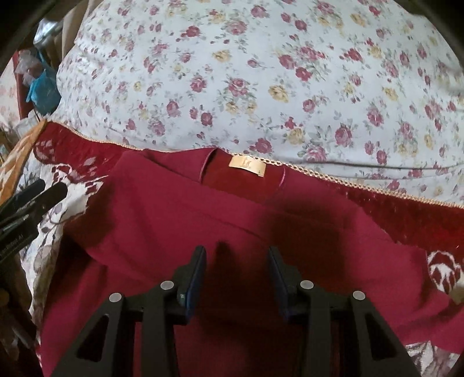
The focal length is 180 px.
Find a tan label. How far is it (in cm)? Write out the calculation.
Pixel: (246, 167)
Edge pixels: (231, 158), (265, 170)
Apparent size = sqrt((265 - 231)**2 + (170 - 158)**2) = 36 px
Real size ~ 4.9 cm
Depth = focal length * real size / apparent size = 180 * 4.9 / 36 = 24.5 cm
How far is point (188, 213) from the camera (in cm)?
17.1
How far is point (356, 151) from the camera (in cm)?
19.3
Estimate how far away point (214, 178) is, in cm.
22.6
